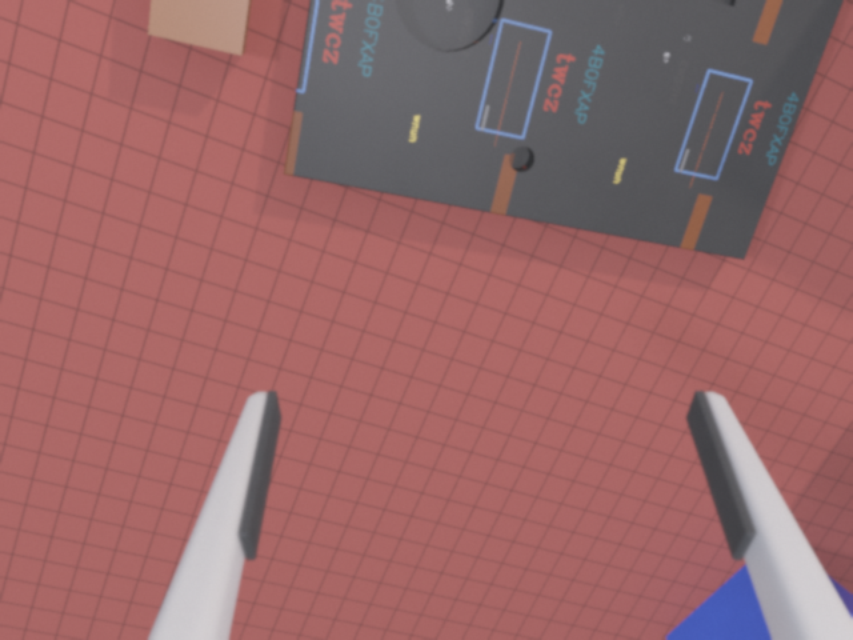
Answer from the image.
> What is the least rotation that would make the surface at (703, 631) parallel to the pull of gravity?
Approximately 0°.
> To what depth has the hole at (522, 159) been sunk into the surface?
Approximately 0.7 centimeters.
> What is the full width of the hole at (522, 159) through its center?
Approximately 0.8 centimeters.
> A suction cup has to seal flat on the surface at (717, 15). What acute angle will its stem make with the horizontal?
Approximately 90°.
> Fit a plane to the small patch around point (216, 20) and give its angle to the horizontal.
Approximately 0°.
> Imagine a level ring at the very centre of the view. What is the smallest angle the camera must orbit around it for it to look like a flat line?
Approximately 66°.
